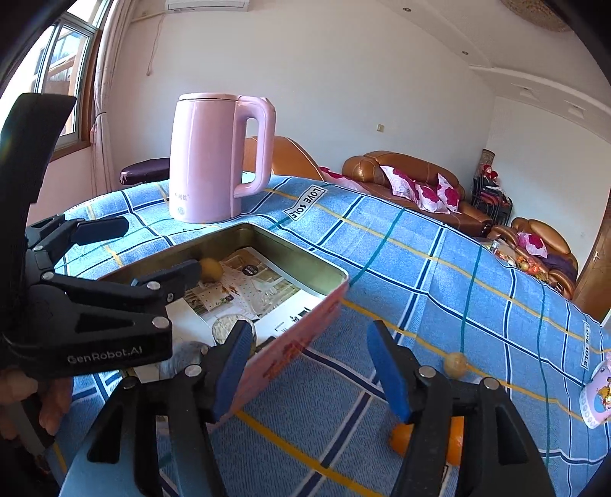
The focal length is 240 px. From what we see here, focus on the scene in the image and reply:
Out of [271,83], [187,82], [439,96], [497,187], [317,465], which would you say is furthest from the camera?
[497,187]

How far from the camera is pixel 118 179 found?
1534 mm

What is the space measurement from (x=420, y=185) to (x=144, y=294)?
266.9 centimetres

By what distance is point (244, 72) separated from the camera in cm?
154.0

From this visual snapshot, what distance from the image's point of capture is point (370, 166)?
2210 mm

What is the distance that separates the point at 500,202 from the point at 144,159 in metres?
4.554

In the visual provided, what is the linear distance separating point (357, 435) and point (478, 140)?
4.548 metres

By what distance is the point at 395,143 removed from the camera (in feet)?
8.131

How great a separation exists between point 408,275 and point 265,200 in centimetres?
28.6

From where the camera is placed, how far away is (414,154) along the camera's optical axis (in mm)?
2640

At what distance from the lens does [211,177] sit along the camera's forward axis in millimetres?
330

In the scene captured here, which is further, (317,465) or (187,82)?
(187,82)

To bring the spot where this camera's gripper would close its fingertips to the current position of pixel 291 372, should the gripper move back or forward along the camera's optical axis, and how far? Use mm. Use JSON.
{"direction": "forward", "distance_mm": 42}

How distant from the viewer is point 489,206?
2749 millimetres

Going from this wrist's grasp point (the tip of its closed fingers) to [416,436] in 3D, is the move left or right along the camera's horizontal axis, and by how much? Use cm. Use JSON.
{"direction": "right", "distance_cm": 2.9}

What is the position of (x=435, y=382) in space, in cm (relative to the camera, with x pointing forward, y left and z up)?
(6.7, -4.6, -4.3)

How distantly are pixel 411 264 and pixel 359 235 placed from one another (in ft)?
0.309

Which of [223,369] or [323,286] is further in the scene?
[323,286]

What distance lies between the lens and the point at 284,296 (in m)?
0.242

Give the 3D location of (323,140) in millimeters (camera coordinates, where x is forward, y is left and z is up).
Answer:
(2204, -160, 1269)

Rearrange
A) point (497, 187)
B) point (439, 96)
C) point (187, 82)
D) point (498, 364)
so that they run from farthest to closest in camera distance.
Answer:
point (497, 187) → point (439, 96) → point (187, 82) → point (498, 364)

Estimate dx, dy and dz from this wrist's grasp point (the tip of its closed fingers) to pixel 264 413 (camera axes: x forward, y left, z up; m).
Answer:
(0.007, 0.031, -0.068)

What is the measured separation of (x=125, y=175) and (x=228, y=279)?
1.741 metres

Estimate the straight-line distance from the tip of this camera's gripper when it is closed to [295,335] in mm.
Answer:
34

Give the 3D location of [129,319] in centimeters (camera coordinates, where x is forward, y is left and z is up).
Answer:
(6.9, 6.9, -2.2)

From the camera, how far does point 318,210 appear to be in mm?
392

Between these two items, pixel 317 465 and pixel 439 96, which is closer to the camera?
pixel 317 465
